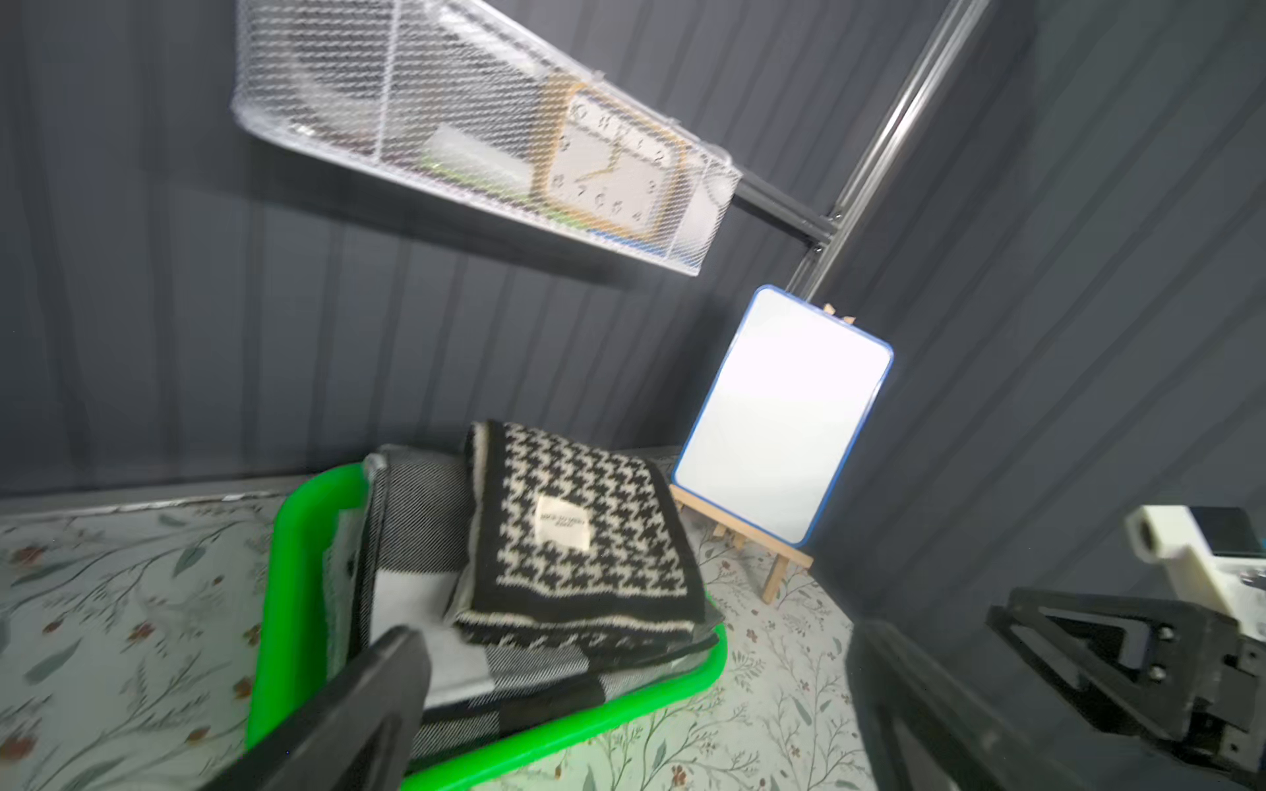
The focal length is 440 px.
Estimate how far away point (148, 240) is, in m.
0.33
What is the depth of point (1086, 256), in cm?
54.3
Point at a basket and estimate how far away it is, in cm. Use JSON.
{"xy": [419, 91], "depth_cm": 28.8}
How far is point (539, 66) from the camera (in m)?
0.35
